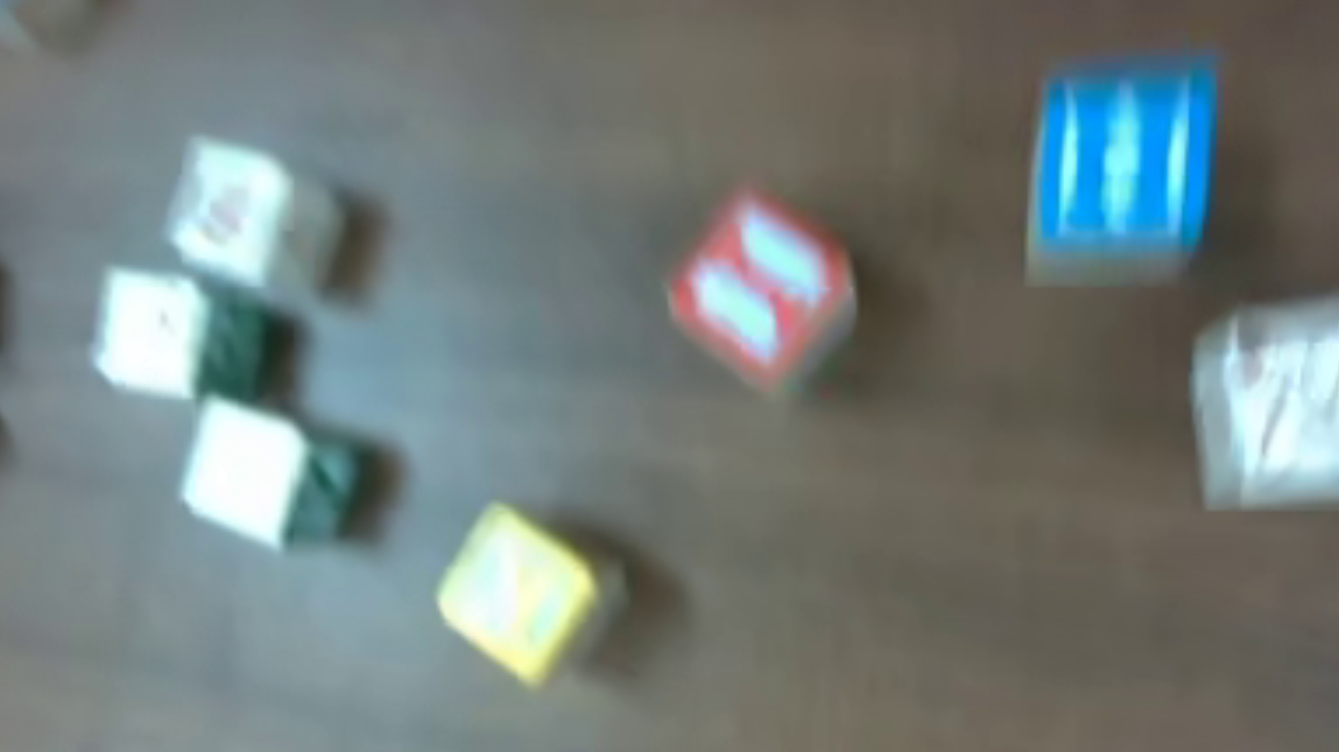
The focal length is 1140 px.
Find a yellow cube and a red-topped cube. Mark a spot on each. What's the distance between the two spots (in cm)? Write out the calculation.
Yellow cube: at (529, 596), depth ~ 26.6 cm
Red-topped cube: at (763, 292), depth ~ 25.1 cm
Offset across the image ~ 8.6 cm
Depth offset = 26.6 - 25.1 = 1.5 cm
Straight-line distance = sqrt(offset across the image**2 + depth offset**2) = sqrt(8.6**2 + 1.5**2) = 8.7 cm
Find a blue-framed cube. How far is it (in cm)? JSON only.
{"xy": [1127, 124], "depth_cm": 22.8}
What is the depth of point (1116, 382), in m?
0.252
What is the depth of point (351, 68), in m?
0.327
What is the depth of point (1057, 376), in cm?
25.7
